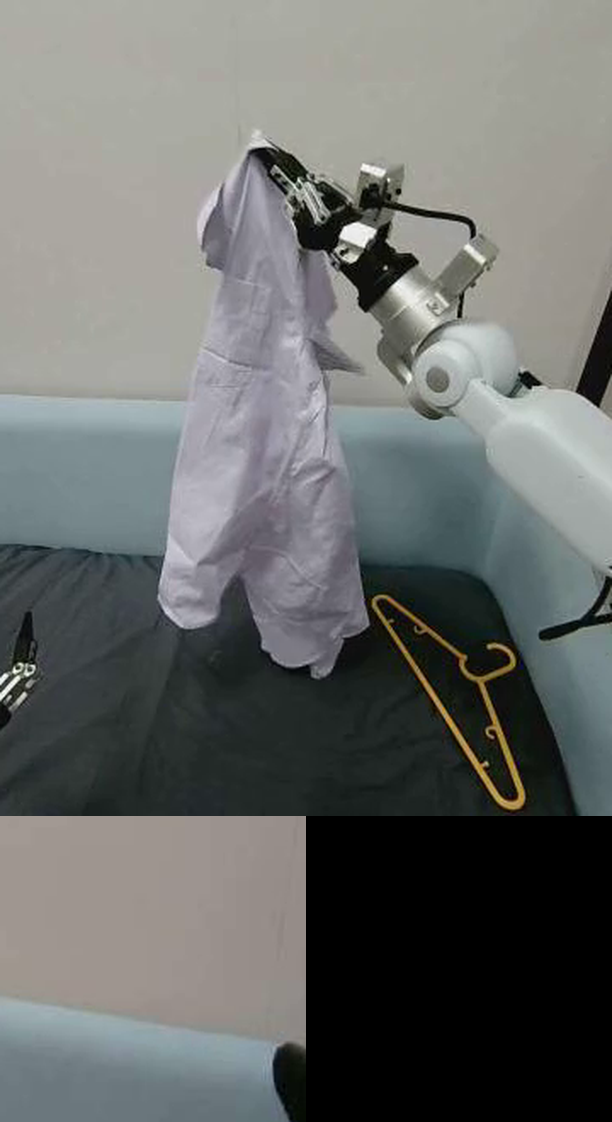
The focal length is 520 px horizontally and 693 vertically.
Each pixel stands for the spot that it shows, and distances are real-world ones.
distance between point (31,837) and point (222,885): 10.9 in
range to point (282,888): 30.4 in
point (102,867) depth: 30.5 in
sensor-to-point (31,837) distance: 30.4 in
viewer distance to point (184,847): 30.3 in
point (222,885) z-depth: 30.5 in
